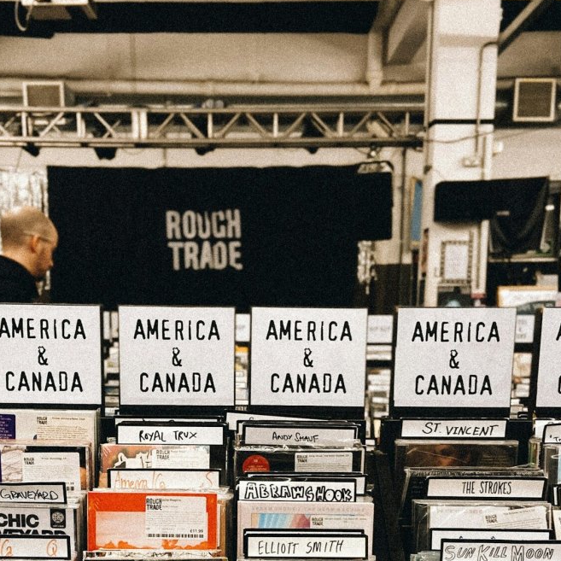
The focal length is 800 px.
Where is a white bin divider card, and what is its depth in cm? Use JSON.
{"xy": [452, 361], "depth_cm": 99.7}
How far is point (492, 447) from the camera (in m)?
0.988
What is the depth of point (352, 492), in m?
0.897
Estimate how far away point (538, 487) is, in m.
0.920
